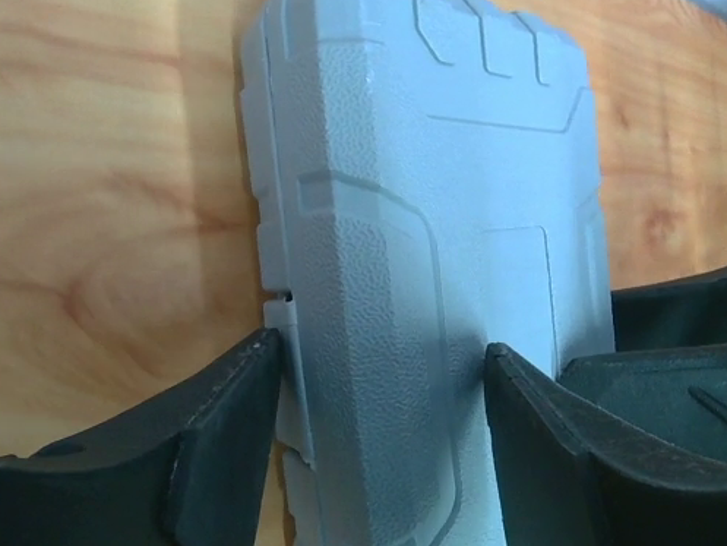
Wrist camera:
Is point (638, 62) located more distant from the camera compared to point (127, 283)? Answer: yes
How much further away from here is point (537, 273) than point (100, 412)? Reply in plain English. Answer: The camera's distance to point (537, 273) is greater than its distance to point (100, 412) by 0.031 meters.
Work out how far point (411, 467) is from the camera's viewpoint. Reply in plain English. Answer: Point (411, 467) is at a depth of 0.133 meters.
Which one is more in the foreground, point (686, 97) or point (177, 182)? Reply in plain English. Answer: Of point (686, 97) and point (177, 182), the one in front from the camera's view is point (177, 182).
